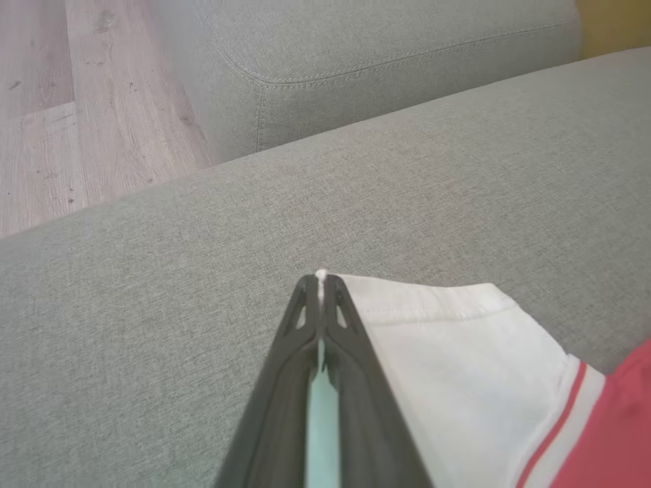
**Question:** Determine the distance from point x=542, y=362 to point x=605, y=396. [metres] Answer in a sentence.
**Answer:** Measured point to point, point x=542, y=362 and point x=605, y=396 are 0.028 m apart.

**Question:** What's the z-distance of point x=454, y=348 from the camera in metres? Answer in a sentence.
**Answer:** The scene depth at point x=454, y=348 is 0.157 m.

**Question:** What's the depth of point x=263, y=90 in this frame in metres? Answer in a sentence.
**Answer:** The scene depth at point x=263, y=90 is 0.361 m.

